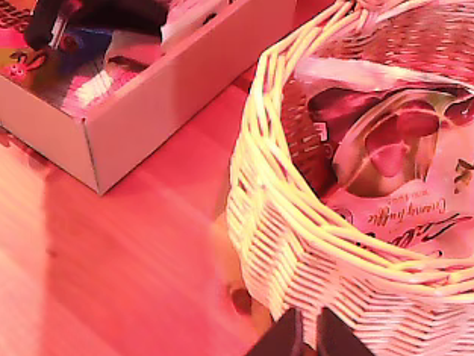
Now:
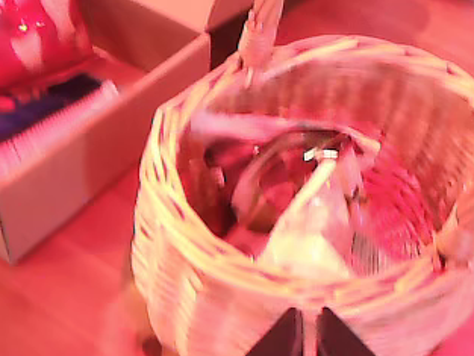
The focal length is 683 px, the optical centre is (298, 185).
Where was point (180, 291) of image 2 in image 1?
[279, 254]
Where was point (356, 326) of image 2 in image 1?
[469, 311]
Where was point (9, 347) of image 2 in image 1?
[99, 289]
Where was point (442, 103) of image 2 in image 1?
out of view
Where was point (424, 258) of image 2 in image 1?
out of view
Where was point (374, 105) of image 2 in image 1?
out of view
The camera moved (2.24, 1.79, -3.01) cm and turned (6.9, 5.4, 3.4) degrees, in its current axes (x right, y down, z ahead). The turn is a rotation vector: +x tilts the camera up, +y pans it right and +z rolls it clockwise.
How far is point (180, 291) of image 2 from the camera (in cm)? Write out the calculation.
In image 1: (279, 254)
Lens distortion: small
Without the rotation = (279, 254) rotated by (-6.9, -5.4, -3.4) degrees = (220, 342)
Shift in y = 342 - 291 = 51 px
Pixels from centre = 342 - 185 = 157 px
Depth = (focal length * move down - pixels from centre * move ahead) / shift = (683 * 1.79 - 157 * (-3.01)) / 51 = (1222.57 - (-472.57)) / 51 = 1695.14 / 51 = 33.2 cm
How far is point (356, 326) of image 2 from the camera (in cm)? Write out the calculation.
In image 1: (469, 311)
Lens distortion: small
Without the rotation = (469, 311) rotated by (-6.9, -5.4, -3.4) degrees = (415, 386)
Shift in y = 386 - 326 = 60 px
Pixels from centre = 386 - 185 = 201 px
Depth = (focal length * move down - pixels from centre * move ahead) / shift = (683 * 1.79 - 201 * (-3.01)) / 60 = (1222.57 - (-605.01)) / 60 = 1827.58 / 60 = 30.5 cm
